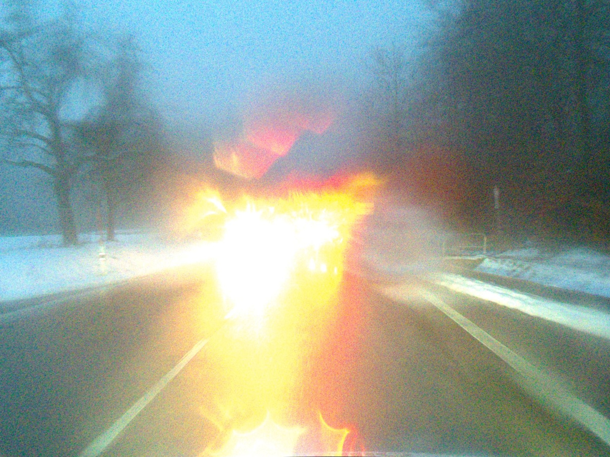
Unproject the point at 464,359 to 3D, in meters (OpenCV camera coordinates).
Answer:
(1.88, 1.48, 7.21)

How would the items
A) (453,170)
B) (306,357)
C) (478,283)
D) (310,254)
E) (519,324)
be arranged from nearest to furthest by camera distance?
(306,357)
(519,324)
(478,283)
(310,254)
(453,170)

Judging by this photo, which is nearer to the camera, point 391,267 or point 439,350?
point 439,350

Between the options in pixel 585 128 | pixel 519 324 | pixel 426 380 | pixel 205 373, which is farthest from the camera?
pixel 585 128

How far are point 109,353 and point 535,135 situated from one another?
22586 millimetres

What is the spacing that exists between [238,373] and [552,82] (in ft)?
67.4

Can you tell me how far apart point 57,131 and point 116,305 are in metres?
16.1

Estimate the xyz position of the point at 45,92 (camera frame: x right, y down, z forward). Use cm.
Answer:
(-1149, -575, 2786)

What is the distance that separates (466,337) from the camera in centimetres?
857

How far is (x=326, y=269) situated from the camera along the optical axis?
109ft

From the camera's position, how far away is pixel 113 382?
6.15 m

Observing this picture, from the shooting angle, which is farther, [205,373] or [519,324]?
[519,324]

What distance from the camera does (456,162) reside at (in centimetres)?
3484

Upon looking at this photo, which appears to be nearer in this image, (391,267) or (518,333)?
(518,333)

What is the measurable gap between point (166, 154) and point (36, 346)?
21802 millimetres

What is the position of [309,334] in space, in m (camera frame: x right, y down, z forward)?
(0.07, 1.45, 8.81)

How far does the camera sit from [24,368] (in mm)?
7041

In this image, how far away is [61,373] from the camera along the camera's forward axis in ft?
22.2

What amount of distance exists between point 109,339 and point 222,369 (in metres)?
2.50

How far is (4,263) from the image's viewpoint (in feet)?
66.1

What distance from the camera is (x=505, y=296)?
12444mm

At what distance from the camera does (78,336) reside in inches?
351

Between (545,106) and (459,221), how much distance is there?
40.8 ft
